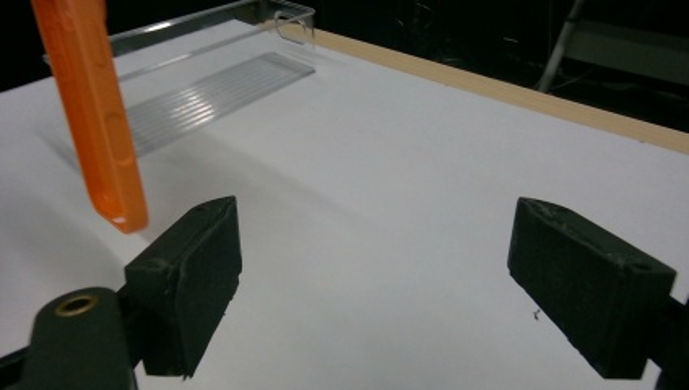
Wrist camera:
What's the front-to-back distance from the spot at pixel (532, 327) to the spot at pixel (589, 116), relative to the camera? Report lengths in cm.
19.9
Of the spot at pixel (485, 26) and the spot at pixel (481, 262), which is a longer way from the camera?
spot at pixel (485, 26)
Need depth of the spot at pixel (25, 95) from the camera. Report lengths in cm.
41.1
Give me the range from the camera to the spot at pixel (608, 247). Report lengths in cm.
7.0
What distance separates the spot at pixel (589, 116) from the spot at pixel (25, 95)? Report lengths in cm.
65.6
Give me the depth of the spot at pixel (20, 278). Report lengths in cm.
23.3
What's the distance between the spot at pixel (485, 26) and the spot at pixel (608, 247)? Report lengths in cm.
188.8
